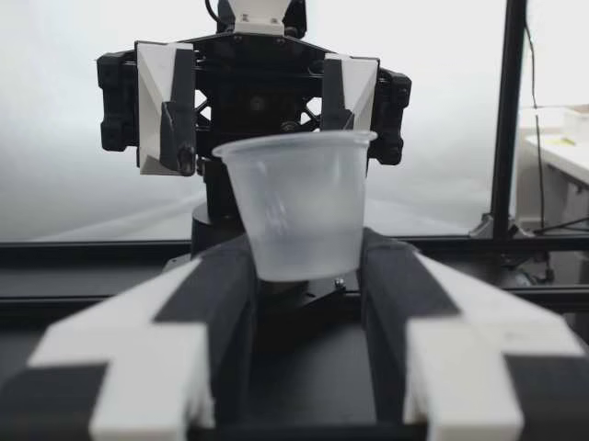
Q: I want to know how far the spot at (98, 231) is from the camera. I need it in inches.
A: 36.1
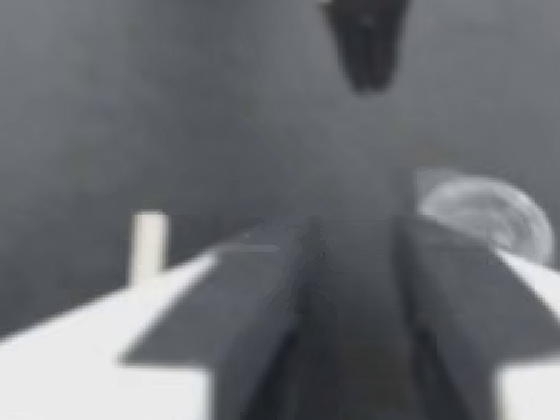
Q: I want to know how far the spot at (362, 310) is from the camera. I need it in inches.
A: 12.9
